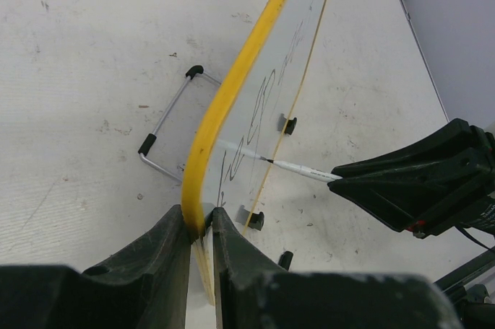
Query: Robot, how far forward along the gripper's pointing direction is the marker located at (310, 171) from your fingertips? Answer in a sentence.
Result: Along the gripper's pointing direction, the marker located at (310, 171) lies ahead of the fingertips by 13.5 centimeters.
Query: With respect to the gripper, is the marker located at (310, 171) located on the left or on the right? Answer in a sentence.
Result: The marker located at (310, 171) is positioned to the gripper's right.
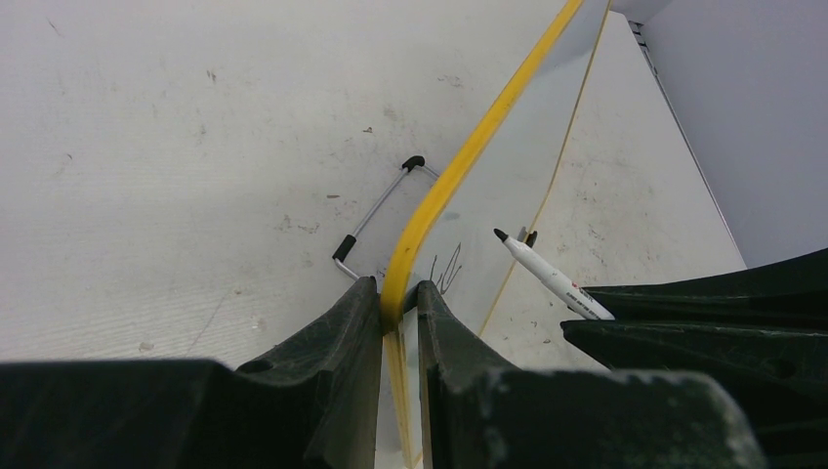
Query: Robot, how far forward along the gripper's pointing direction is the white marker from your fingertips? Answer in a sentence.
Result: Along the gripper's pointing direction, the white marker lies ahead of the fingertips by 2.4 centimeters.
Query: With respect to the gripper, is the white marker located on the left or on the right? Tell me briefly.
Result: The white marker is positioned to the gripper's right.
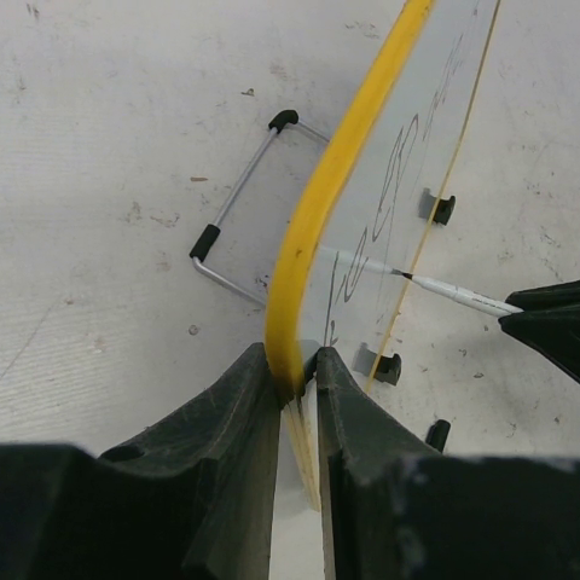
Query: Robot, how far forward along the gripper's pointing direction is the white marker located at (498, 308) from your fingertips? Answer in a sentence.
Result: Along the gripper's pointing direction, the white marker located at (498, 308) lies ahead of the fingertips by 12.3 centimeters.
Query: With respect to the gripper, is the white marker located at (498, 308) located on the left or on the right? Answer in a sentence.
Result: The white marker located at (498, 308) is positioned to the gripper's right.
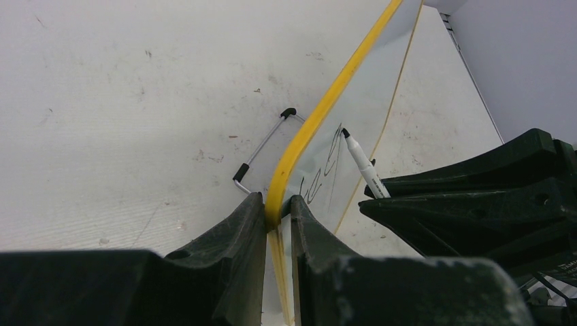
Query: Robot, how far forward along the gripper's pointing direction is the marker from your fingertips? Answer in a sentence.
Result: Along the gripper's pointing direction, the marker lies ahead of the fingertips by 5.3 centimeters.
Query: With respect to the gripper, is the marker located on the left or on the right? Tell me briefly.
Result: The marker is positioned to the gripper's right.
